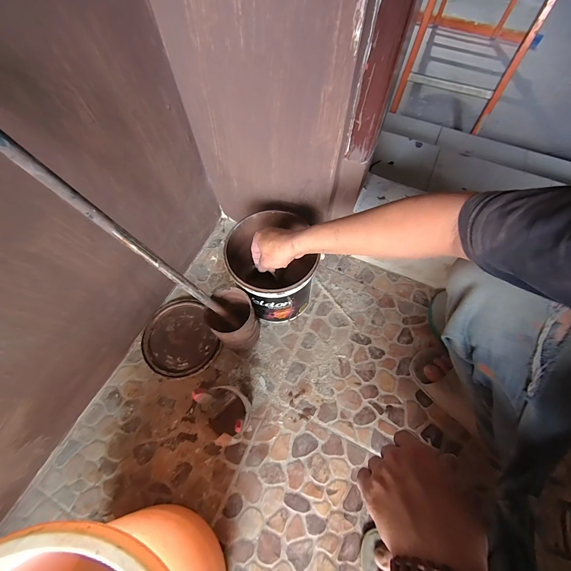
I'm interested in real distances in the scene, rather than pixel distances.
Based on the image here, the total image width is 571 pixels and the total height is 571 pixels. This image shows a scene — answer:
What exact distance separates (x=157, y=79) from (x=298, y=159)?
0.255 metres

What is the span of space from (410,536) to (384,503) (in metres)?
0.031

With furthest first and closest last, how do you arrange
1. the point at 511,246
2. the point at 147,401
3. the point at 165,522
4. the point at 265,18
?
1. the point at 147,401
2. the point at 165,522
3. the point at 265,18
4. the point at 511,246

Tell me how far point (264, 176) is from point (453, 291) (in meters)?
0.403

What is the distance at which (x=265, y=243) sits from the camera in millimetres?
446

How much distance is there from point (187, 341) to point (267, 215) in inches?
13.11

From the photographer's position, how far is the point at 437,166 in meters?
0.795

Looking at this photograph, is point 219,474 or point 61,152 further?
point 219,474

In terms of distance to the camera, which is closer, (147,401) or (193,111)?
(193,111)

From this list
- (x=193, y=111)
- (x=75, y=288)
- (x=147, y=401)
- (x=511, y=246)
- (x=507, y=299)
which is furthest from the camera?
(x=147, y=401)

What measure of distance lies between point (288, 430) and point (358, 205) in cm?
48.5

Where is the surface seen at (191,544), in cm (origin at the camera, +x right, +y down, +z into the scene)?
(-13.1, 36.4, 38.7)

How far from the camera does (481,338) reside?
1.023ft

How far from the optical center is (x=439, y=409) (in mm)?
566

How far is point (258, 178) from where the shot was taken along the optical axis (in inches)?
22.57

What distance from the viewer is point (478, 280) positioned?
0.303m

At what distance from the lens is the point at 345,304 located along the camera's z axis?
659mm

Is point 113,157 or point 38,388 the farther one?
point 38,388

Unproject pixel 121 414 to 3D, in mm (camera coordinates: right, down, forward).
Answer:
(-341, 268, 572)

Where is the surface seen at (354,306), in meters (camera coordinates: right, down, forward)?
(0.165, 0.049, 0.657)

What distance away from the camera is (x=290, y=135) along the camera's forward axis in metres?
0.450

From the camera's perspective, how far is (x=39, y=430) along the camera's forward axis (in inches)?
19.81

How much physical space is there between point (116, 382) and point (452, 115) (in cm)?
173.5
